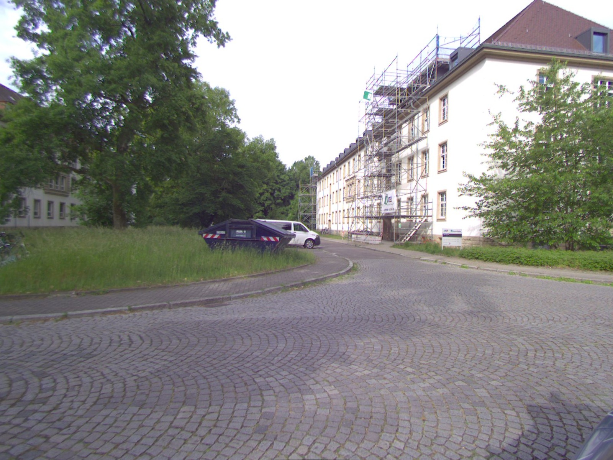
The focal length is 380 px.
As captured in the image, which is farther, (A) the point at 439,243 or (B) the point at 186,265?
(A) the point at 439,243

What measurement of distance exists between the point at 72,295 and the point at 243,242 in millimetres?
6706

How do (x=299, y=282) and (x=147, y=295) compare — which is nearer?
(x=147, y=295)

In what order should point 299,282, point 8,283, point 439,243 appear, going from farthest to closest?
point 439,243 → point 299,282 → point 8,283

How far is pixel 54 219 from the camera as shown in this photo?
166ft

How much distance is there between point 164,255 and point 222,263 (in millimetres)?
1911

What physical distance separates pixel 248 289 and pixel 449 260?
1225 cm

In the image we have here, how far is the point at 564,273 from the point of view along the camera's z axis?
43.7 ft

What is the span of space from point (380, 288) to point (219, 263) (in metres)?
5.00

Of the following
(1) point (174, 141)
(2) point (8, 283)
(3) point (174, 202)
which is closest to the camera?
(2) point (8, 283)

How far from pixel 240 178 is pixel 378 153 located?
16361 mm

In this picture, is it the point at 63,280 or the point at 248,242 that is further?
the point at 248,242

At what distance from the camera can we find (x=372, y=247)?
28.8 meters

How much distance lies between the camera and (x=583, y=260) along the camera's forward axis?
1447 centimetres

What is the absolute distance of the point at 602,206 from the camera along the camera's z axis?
53.1 ft

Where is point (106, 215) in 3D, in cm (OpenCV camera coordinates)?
(-1850, -131, 3553)

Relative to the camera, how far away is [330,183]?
7255 centimetres

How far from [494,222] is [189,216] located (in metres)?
35.9

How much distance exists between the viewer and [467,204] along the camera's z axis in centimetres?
2471

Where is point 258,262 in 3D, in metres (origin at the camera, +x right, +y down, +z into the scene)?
(-1.60, 1.04, 12.70)

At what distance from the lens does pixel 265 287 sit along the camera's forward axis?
9700 mm

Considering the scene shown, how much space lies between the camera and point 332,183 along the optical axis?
69.8 m

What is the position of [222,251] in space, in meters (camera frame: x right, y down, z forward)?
(-2.82, 0.68, 12.80)
